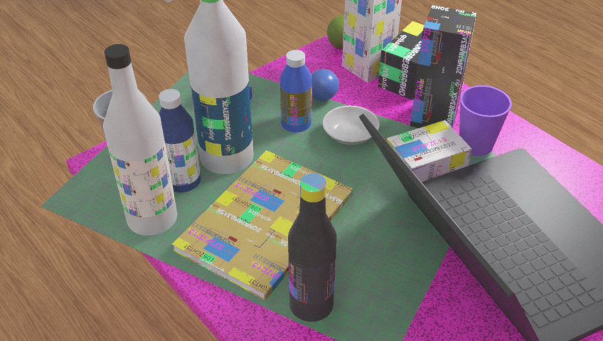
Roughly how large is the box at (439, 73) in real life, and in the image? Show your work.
Physical size ≈ 19.7 cm
Edge pixels: (430, 124), (452, 9)
Size in the image = √((452 - 430)² + (124 - 9)²) = 117 px
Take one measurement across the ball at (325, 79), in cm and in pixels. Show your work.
Physical size ≈ 5.5 cm
Edge pixels: (325, 69), (325, 100)
Size in the image = 100 - 69 = 31 px
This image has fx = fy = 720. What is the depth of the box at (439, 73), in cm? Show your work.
Depth = focal length · physical size / size in the image = 720 · 19.7 / 117 = 121.2 cm
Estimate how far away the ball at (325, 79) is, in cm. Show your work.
Depth = focal length · physical size / size in the image = 720 · 5.5 / 31 = 127.7 cm
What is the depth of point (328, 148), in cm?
120.3
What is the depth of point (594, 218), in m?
1.072
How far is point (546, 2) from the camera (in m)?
2.880
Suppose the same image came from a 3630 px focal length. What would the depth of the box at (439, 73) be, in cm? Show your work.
Depth = focal length · physical size / size in the image = 3630 · 19.7 / 117 = 611.2 cm
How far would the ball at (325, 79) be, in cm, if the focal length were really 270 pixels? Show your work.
Depth = focal length · physical size / size in the image = 270 · 5.5 / 31 = 47.9 cm
